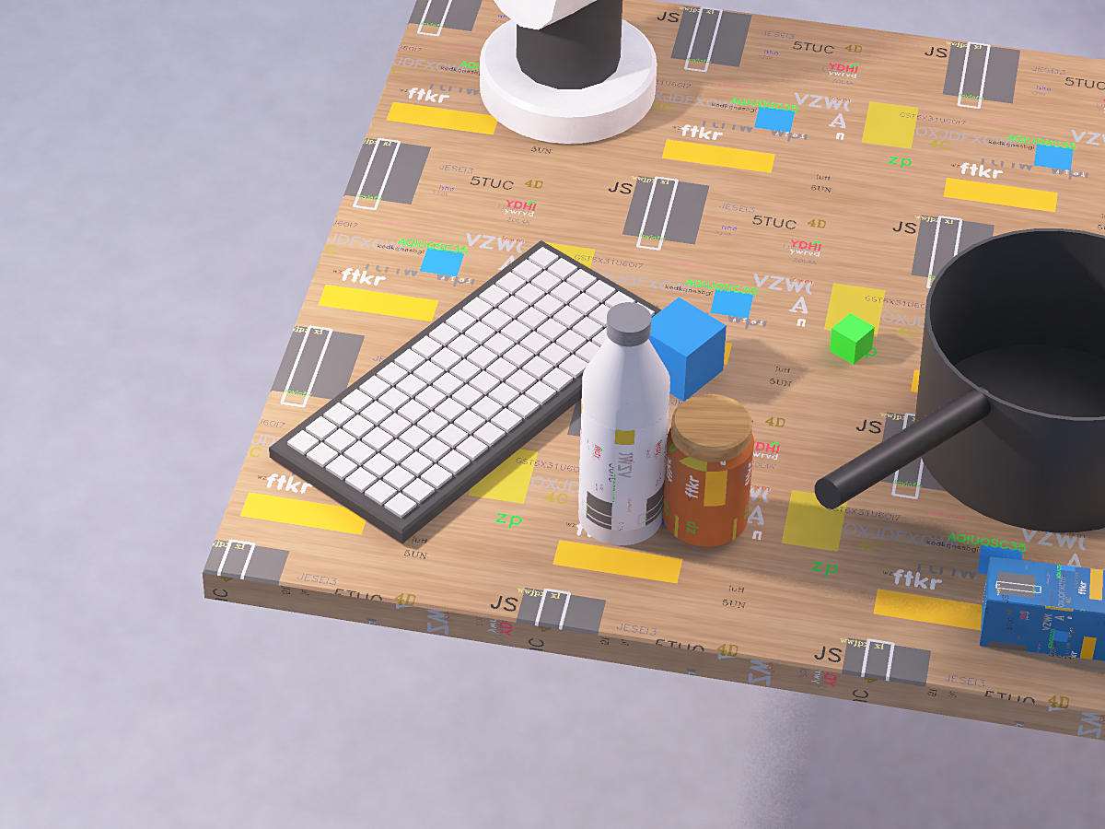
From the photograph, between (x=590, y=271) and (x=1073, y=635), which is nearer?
(x=1073, y=635)

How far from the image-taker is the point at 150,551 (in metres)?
3.115

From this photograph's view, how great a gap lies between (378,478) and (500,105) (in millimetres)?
421

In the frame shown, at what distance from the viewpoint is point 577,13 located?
2516 mm

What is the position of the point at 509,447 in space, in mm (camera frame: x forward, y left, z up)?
(2311, 31, -24)

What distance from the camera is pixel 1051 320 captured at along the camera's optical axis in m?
2.391

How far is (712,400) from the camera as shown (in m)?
2.221

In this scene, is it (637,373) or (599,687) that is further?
(599,687)

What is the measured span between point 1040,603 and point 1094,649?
0.056m

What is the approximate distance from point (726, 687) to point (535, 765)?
20.3 centimetres

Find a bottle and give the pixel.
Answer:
(623, 432)

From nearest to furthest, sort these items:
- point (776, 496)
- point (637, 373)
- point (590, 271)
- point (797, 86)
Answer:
point (637, 373)
point (776, 496)
point (590, 271)
point (797, 86)

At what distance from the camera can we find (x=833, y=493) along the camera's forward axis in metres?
2.107

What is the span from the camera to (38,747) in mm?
2938

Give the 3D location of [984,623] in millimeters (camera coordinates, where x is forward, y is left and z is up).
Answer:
(2180, -294, -142)

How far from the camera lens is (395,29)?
370.8 centimetres

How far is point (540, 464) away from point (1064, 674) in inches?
16.01

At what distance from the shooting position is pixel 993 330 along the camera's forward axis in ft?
7.842
